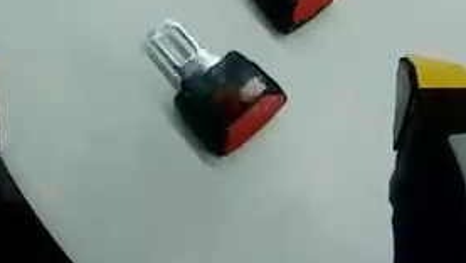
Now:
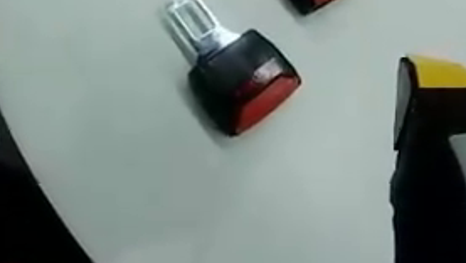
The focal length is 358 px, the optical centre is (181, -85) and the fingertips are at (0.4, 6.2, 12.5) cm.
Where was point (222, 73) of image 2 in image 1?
[207, 95]
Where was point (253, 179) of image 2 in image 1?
[244, 196]
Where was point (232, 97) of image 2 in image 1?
[219, 118]
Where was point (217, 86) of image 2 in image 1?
[204, 109]
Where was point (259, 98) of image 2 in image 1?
[246, 117]
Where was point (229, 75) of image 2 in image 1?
[214, 96]
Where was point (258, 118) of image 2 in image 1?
[246, 137]
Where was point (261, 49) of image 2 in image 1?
[244, 69]
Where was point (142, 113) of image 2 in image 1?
[132, 140]
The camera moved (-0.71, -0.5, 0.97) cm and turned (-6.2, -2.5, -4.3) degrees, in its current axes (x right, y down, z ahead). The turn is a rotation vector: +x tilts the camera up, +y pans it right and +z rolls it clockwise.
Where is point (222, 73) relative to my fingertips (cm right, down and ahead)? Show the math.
In image 1: (207, 95)
Lens distortion: too large to triangulate
Depth: about 17.6 cm
Right of the camera: about 2.2 cm
Down from the camera: about 8.3 cm
From the fingertips = (right, down, depth) - fingertips = (2.2, 8.3, 17.6) - (0.4, 6.2, 12.5) = (1.8, 2.1, 5.1) cm
Is that point where the fingertips would close? no
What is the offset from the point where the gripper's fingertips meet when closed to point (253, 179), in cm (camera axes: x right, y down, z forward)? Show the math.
In image 1: (244, 196)
Lens distortion: too large to triangulate
Depth: about 15.9 cm
Right of the camera: about 4.0 cm
Down from the camera: about 14.8 cm
From the fingertips = (right, down, depth) - fingertips = (4.0, 14.8, 15.9) - (0.4, 6.2, 12.5) = (3.6, 8.6, 3.4) cm
Is that point where the fingertips would close? no
